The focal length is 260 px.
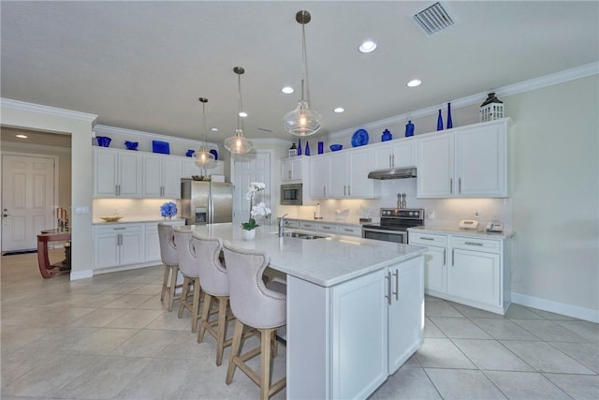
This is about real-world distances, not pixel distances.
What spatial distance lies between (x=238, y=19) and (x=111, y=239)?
442 cm

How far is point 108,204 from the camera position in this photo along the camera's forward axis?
17.0 feet

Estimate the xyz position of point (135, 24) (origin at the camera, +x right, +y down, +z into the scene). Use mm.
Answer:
(-1329, -1416, 2096)

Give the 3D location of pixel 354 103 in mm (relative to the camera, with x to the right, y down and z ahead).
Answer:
(809, -1425, 3828)

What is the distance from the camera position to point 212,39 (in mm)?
2281

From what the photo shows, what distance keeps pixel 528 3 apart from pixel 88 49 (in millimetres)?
3682

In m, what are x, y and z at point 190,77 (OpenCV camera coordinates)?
(-1.26, -1.41, 2.98)

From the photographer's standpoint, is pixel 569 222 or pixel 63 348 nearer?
pixel 63 348

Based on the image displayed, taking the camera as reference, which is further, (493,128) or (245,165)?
(245,165)

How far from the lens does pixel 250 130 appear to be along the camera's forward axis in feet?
17.3

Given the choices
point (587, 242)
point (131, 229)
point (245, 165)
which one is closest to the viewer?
point (587, 242)

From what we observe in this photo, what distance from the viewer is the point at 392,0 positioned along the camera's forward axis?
184 cm

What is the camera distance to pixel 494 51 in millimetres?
2482

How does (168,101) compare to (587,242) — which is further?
(168,101)

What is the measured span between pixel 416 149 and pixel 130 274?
522 cm

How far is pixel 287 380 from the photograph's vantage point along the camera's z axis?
1.57m

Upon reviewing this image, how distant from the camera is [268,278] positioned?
8.14 feet

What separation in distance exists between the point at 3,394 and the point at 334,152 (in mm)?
4800

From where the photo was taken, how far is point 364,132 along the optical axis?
479 cm

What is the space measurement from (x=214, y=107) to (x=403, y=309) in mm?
3652

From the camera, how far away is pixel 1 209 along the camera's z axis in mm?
5973

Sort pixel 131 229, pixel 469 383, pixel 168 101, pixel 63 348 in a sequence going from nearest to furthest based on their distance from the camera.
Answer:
1. pixel 469 383
2. pixel 63 348
3. pixel 168 101
4. pixel 131 229

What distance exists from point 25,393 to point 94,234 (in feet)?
10.7
